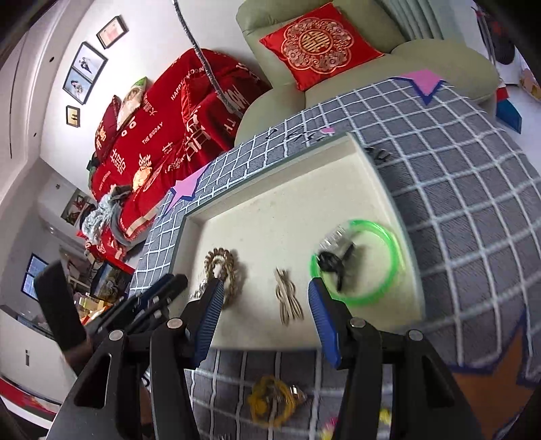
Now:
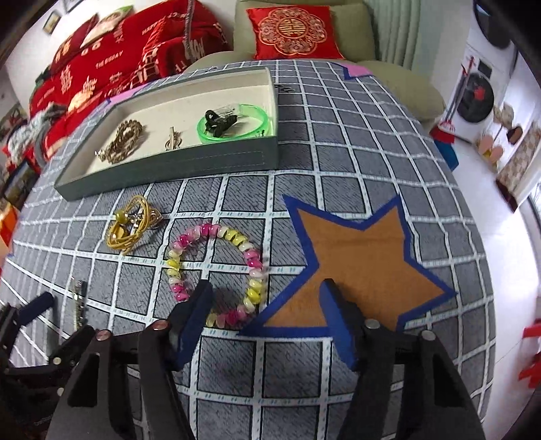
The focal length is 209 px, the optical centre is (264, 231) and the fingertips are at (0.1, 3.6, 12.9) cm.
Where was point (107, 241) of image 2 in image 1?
[250, 412]
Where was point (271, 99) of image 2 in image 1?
[380, 194]
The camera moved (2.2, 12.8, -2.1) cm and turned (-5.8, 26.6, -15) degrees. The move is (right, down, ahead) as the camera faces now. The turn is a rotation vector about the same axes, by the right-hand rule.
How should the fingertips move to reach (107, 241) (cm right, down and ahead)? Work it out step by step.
Same point in image 1: (250, 412)
Lens distortion: too large to triangulate
Depth by eye ≈ 13.9 cm
Right of the camera ≈ -13.3 cm
Down from the camera ≈ 0.9 cm
From the fingertips = (right, down, depth) − fingertips = (-13.3, 0.9, 13.9) − (0.1, 3.6, 12.9) = (-13.4, -2.7, 1.0) cm
Between the fingers? no
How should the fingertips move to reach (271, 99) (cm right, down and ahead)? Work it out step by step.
Same point in image 1: (380, 194)
Lens distortion: too large to triangulate
Depth by eye ≈ 21.3 cm
Right of the camera ≈ 0.8 cm
Down from the camera ≈ -15.8 cm
From the fingertips = (right, down, depth) − fingertips = (0.8, -15.8, 21.3) − (0.1, 3.6, 12.9) = (0.7, -19.4, 8.4) cm
Between the fingers? no
